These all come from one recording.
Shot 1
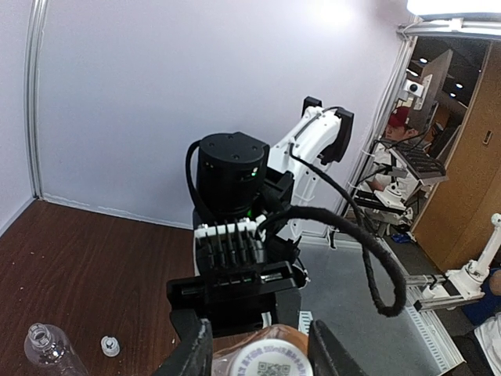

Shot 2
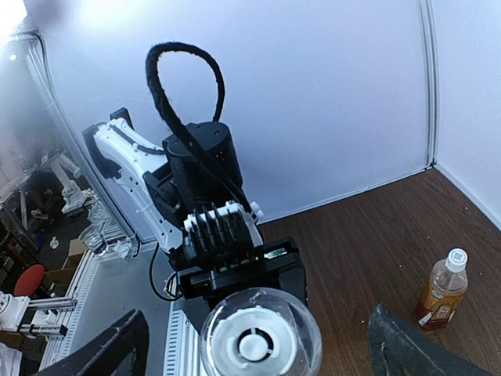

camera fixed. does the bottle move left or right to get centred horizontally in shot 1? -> right
